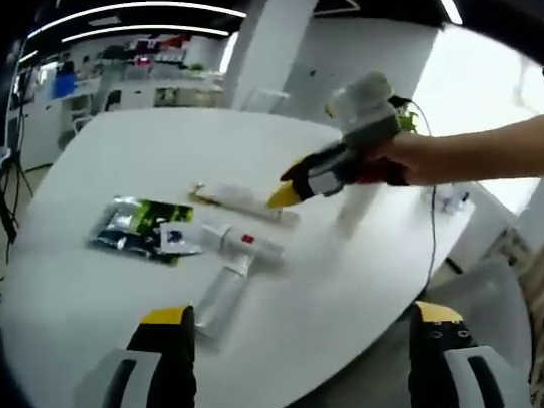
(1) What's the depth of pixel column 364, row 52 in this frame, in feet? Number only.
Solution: 7.1
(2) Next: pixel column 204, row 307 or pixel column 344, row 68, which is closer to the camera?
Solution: pixel column 204, row 307
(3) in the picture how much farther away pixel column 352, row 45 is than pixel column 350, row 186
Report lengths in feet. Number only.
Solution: 6.3
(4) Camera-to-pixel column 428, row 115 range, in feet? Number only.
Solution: 5.8
